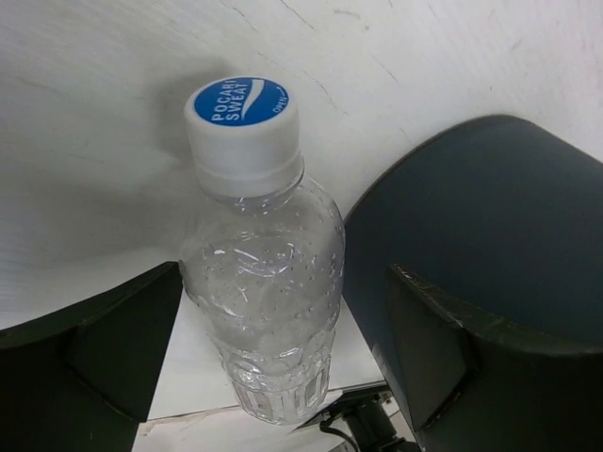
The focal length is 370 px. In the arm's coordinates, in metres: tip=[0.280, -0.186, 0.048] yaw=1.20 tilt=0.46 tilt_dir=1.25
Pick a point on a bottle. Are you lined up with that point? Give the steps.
Bottle: pixel (262, 258)
Going straight down, the gripper lands at: (281, 271)
Gap right in the picture ≈ -0.009 m
Gap up in the picture ≈ 0.022 m
Picture right, in the arm's axes = (cos(yaw), sin(yaw)) = (cos(1.20), sin(1.20)) = (0.362, 0.932)
Picture up, in the arm's axes = (-sin(yaw), cos(yaw)) = (-0.932, 0.362)
Move = gap right · picture right + gap up · picture up = -0.009 · (0.362, 0.932) + 0.022 · (-0.932, 0.362) = (-0.024, 0.000) m
Goal = tip + move = (0.280, -0.186) + (-0.024, 0.000) = (0.256, -0.186) m
Distance to move = √((-0.024)² + 0.000²) = 0.024 m
Lined up (within 0.02 m)? 0.024 ≥ 0.02, so no
